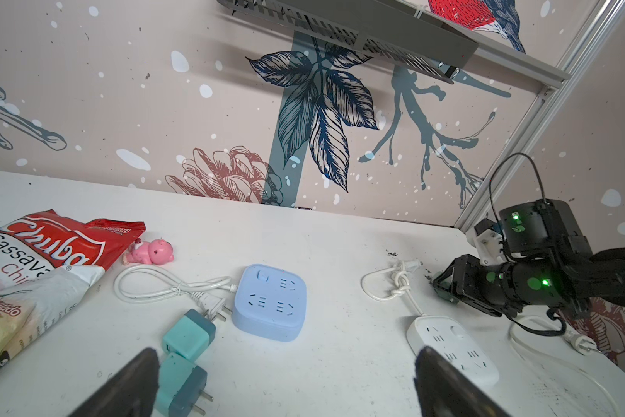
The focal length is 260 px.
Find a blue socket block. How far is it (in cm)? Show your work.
Pixel: (190, 336)
Endpoints: (174, 324), (204, 350)
Apparent size = √((204 - 174)² + (350 - 324)²) = 40 px
Physical size ≈ 4.3 cm
Distance from the camera = focal length · physical size / apparent size = 260 · 4.3 / 40 = 27.9 cm
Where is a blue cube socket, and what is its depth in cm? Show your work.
Pixel: (270, 294)
Endpoints: (235, 294), (305, 312)
Apparent size = √((305 - 235)² + (312 - 294)²) = 72 px
Physical size ≈ 9.7 cm
Distance from the camera = focal length · physical size / apparent size = 260 · 9.7 / 72 = 35.0 cm
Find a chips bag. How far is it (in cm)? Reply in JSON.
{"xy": [2, 286], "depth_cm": 27.0}
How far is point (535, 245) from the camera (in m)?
0.34
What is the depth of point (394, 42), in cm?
38.2
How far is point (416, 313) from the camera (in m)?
0.46
